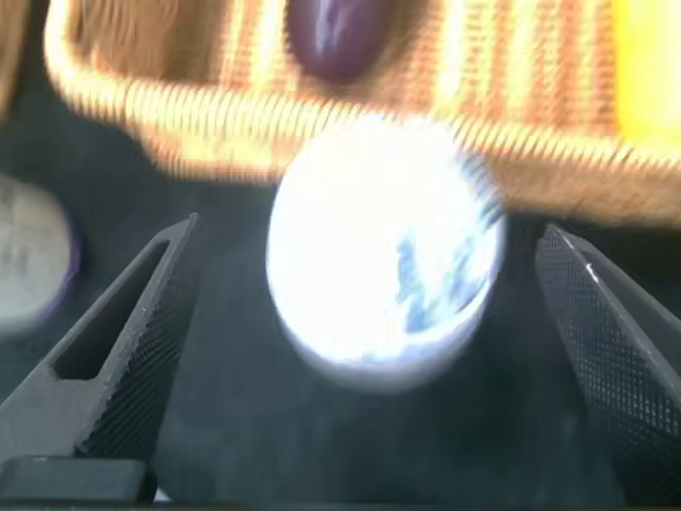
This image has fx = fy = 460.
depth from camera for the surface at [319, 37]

Around 174 millimetres

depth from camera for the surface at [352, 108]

Around 208 millimetres

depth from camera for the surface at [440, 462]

Around 188 millimetres

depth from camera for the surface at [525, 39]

Around 206 millimetres

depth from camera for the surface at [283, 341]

Around 200 millimetres

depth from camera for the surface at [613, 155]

Around 134 millimetres

